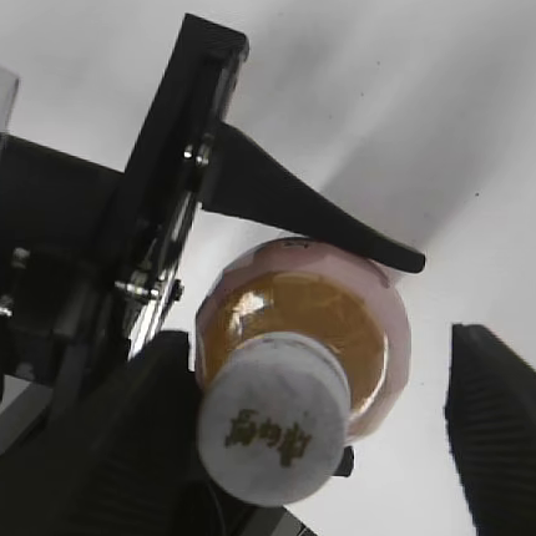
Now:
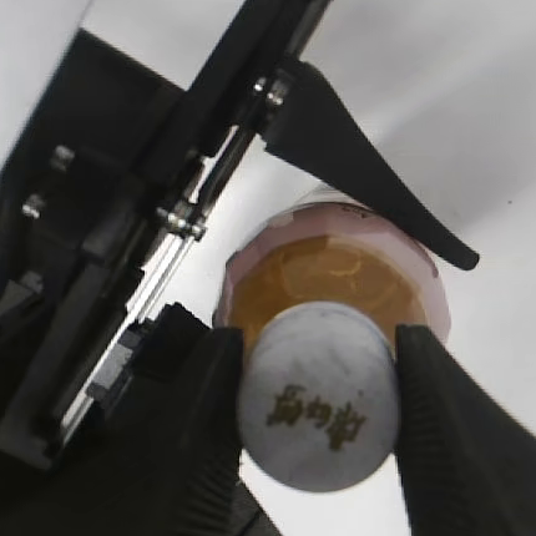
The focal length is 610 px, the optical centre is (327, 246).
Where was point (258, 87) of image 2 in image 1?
[187, 154]
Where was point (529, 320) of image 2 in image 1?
[520, 303]
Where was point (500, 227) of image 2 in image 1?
[471, 221]
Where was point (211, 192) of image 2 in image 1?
[163, 256]
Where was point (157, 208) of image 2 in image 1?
[115, 282]
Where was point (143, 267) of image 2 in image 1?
[129, 336]
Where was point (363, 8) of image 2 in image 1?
[295, 49]
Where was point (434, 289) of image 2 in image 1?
[385, 300]
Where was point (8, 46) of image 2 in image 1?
out of view
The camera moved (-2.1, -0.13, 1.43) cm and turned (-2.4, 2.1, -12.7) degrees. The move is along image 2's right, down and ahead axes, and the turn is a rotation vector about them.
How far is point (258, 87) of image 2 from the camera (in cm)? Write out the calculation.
Same point in image 1: (187, 154)
Lens distortion: small
Corrected for the turn = (187, 154) rotated by (2.4, -2.1, 12.7) degrees = (189, 95)
Parallax in x = 189 − 258 = -69 px
Pixels from centre = 189 − 327 = -138 px
Depth = (focal length × move right − pixels from centre × move ahead) / parallax = (610 × (-2.1) − (-138) × 1.43) / (-69) = (-1281 − (-197.34)) / (-69) = -1083.66 / (-69) = 15.7 cm
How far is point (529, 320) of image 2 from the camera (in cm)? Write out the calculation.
Same point in image 1: (520, 303)
Lens distortion: small
Corrected for the turn = (520, 303) rotated by (2.4, -2.1, 12.7) degrees = (481, 315)
Parallax in x = 481 − 529 = -48 px
Pixels from centre = 481 − 327 = 154 px
Depth = (focal length × move right − pixels from centre × move ahead) / parallax = (610 × (-2.1) − 154 × 1.43) / (-48) = (-1281 − 220.22) / (-48) = -1501.22 / (-48) = 31.3 cm
